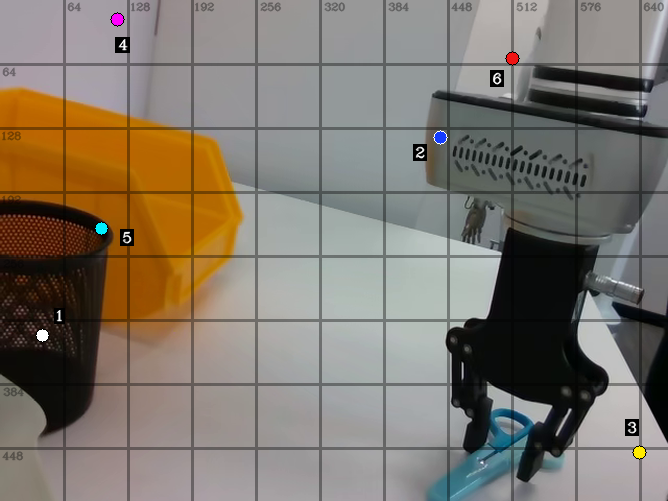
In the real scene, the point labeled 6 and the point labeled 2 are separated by 247.5 cm, point to point.
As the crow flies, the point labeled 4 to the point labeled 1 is 51.4 cm.
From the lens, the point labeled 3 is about 45.3 cm away.
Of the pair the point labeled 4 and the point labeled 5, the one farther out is the point labeled 4.
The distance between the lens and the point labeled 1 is 32.4 cm.
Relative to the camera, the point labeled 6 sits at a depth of 257.4 cm.
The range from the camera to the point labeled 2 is 31.0 cm.
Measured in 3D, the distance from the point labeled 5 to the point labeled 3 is 39.0 cm.
